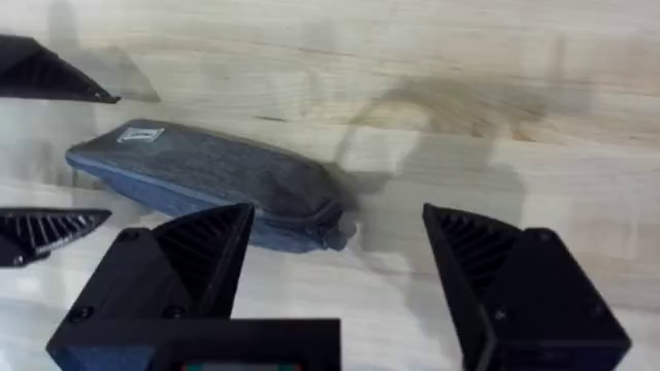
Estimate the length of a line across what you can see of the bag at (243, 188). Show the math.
Physical span ≈ 24.5 cm
Opposite edges: (98, 136), (355, 228)
Apparent span = √((355 − 98)² + (228 − 136)²) = 273 px
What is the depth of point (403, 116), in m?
0.339
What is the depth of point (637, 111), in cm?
30.9
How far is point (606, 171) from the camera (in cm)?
31.8
